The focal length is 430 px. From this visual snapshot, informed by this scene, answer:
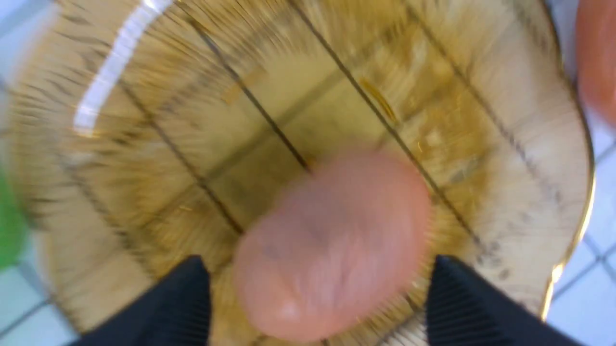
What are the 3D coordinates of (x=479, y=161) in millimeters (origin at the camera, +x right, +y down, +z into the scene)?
(92, -9, 236)

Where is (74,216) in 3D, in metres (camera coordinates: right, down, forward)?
(-0.115, 0.018, 0.214)

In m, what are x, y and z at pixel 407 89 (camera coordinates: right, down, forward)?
(0.054, -0.049, 0.239)

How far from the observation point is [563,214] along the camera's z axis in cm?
23.5

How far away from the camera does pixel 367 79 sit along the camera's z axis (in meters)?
0.24

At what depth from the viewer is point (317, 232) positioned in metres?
0.17

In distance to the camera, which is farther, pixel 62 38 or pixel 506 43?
pixel 506 43

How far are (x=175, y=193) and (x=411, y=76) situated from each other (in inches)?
5.54

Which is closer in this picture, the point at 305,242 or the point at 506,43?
the point at 305,242

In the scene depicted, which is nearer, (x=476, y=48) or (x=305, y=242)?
(x=305, y=242)

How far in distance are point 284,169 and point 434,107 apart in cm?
8.9

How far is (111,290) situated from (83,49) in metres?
0.12

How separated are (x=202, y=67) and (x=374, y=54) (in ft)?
0.30

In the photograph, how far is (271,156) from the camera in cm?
22.8

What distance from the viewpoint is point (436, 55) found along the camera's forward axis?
24.1 centimetres

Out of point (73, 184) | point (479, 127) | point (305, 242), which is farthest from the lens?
point (479, 127)

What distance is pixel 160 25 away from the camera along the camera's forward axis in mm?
228

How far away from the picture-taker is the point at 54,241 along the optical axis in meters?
0.21

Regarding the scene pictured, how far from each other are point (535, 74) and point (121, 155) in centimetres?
22.2

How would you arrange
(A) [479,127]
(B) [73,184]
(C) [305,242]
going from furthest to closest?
1. (A) [479,127]
2. (B) [73,184]
3. (C) [305,242]

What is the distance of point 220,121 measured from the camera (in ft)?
0.75

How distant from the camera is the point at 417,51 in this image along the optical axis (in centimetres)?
24.0

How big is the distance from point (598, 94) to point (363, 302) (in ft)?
0.57
